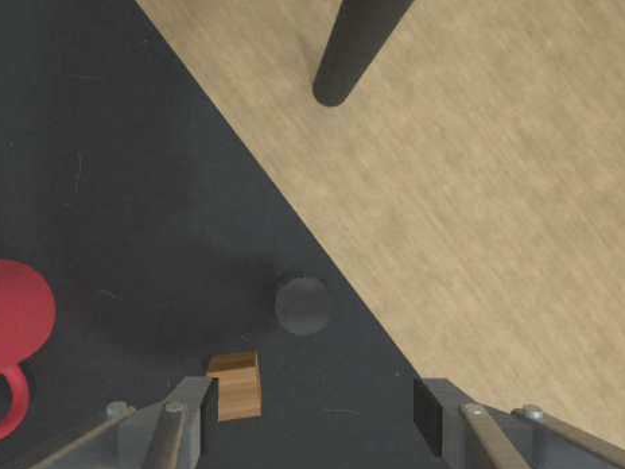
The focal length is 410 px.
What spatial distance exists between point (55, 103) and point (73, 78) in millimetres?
23

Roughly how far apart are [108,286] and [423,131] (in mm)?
872

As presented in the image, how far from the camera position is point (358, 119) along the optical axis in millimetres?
990

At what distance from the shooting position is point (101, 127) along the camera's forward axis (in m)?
0.304

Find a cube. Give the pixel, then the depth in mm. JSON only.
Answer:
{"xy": [237, 384], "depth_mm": 292}

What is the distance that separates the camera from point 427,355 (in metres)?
1.042

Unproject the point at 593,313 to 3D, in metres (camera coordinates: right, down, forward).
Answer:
(0.698, 0.194, 1.084)

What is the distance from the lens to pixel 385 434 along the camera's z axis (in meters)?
0.343

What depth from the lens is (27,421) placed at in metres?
0.310

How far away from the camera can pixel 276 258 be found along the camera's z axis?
1.068 feet

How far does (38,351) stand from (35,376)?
0.020 metres

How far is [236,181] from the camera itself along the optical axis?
1.044 ft

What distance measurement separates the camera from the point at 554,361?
1.079 meters

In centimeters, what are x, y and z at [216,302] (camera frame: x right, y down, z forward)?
(-7.7, 5.4, 32.2)

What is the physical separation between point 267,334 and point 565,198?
100.2 cm
